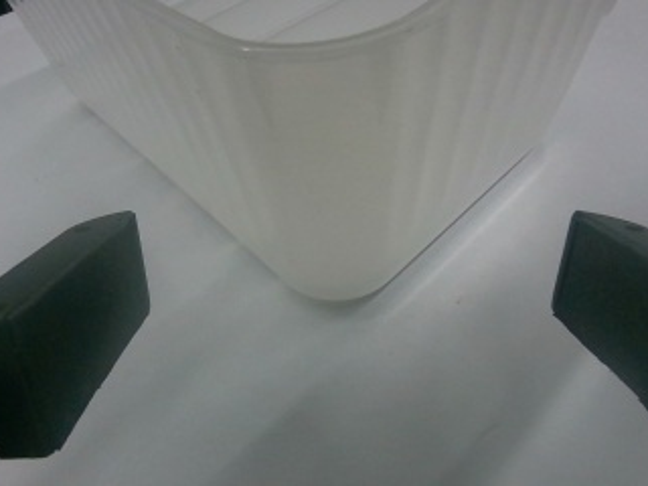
Guess how far the surface at (88,462) is from the lens. A rough figure will do. Answer: 5 inches
Could you estimate how far the surface at (318,160) is from the camera? A rough figure will do. Answer: 3 inches
Can you measure the surface at (600,337) to the surface at (207,57)? A rough figure will do. Answer: 4 inches
From this vantage point, how far off is the surface at (154,59)? A rough figure will do. Answer: 4 inches
